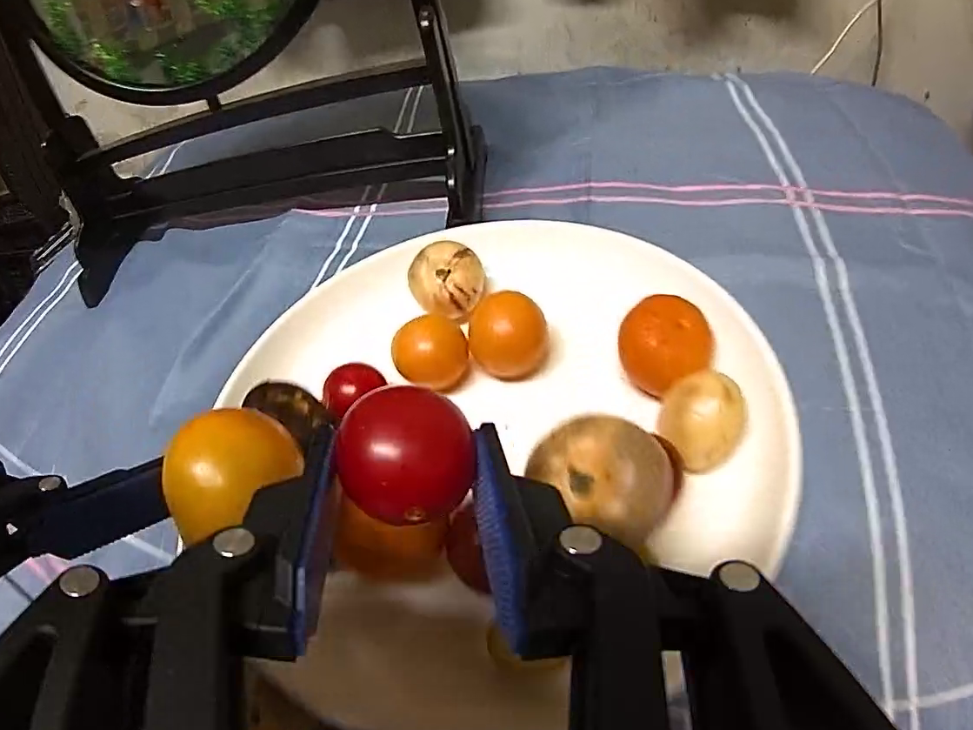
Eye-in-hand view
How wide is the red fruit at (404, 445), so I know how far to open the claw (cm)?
I'd estimate 3 cm.
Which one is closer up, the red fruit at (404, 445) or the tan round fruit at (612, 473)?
Closer: the red fruit
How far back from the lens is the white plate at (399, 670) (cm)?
It's roughly 16 cm from the lens.
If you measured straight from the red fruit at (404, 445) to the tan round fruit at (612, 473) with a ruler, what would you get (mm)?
Roughly 68 mm.
